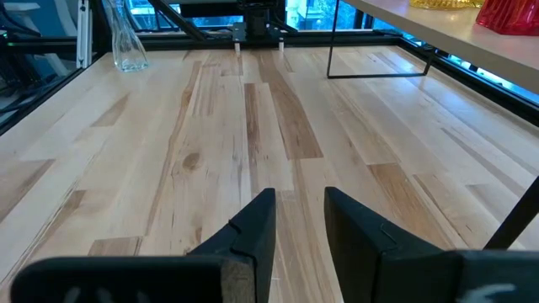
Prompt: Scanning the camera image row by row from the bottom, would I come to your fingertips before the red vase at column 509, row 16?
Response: yes

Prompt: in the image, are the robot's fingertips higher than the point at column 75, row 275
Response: yes

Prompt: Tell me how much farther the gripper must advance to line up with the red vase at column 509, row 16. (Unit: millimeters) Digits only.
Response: 139

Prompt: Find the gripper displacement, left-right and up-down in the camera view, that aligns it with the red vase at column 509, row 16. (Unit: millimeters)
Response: right by 172; up by 81

